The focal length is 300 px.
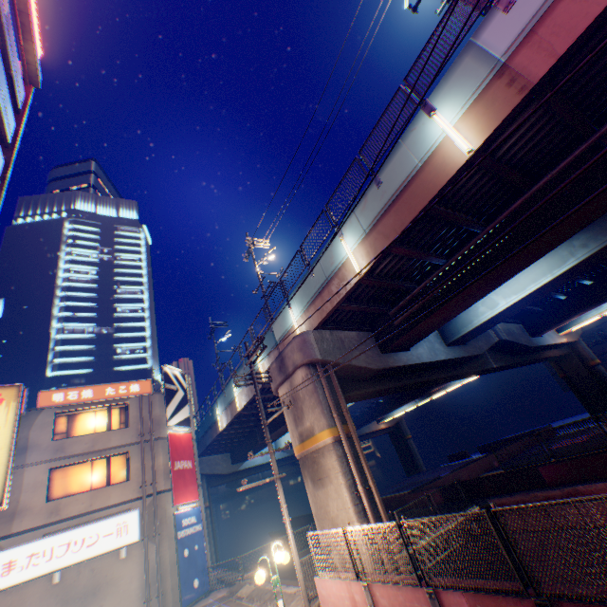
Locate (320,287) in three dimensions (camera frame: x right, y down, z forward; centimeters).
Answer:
(74, -70, 1359)

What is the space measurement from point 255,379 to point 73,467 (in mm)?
12744

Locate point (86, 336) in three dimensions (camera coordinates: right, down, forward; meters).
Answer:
(-33.56, 5.07, 47.00)

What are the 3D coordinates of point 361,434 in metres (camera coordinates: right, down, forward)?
(8.41, 18.95, 43.78)

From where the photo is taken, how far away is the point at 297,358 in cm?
1359

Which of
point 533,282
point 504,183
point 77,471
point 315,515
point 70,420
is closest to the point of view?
point 504,183

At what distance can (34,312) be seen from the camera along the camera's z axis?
4566 centimetres

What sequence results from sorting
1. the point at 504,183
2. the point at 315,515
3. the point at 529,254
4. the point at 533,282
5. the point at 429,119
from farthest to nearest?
1. the point at 533,282
2. the point at 315,515
3. the point at 529,254
4. the point at 504,183
5. the point at 429,119

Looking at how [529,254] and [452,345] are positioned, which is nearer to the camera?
[529,254]

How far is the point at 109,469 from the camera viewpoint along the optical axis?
1734cm

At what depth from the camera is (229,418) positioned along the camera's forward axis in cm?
2355

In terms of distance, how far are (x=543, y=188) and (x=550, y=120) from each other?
2.06 metres

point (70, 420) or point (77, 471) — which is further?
point (70, 420)

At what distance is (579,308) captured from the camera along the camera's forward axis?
21438 millimetres

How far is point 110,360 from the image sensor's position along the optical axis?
46.5 metres

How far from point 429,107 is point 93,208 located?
71.3m

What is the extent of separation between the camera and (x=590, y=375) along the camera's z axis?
93.6 ft

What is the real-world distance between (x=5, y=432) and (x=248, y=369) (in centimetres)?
1274

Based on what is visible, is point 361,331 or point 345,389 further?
point 361,331

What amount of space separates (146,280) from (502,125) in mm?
60717

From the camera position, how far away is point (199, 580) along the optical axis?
57.2ft

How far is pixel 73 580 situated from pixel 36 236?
189 ft

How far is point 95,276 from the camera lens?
53.2 m
